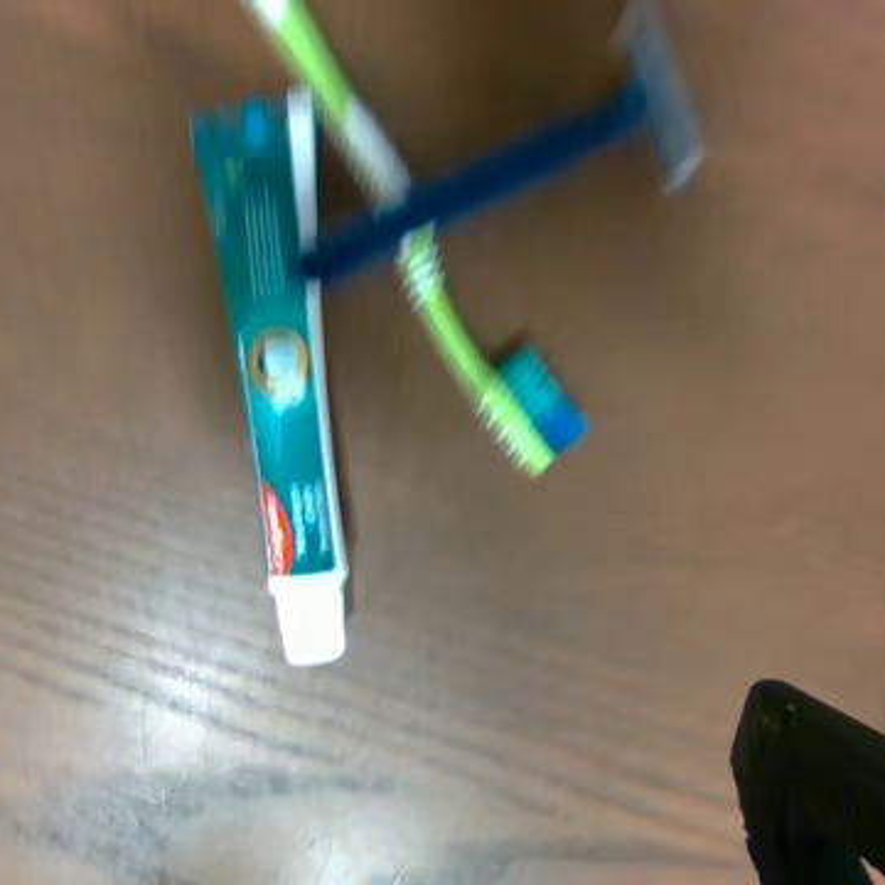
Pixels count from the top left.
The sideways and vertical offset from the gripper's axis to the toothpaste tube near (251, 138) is 22 mm left and 52 mm up.
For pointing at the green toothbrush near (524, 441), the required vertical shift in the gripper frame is down.
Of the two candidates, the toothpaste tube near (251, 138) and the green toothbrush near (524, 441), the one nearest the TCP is the green toothbrush.
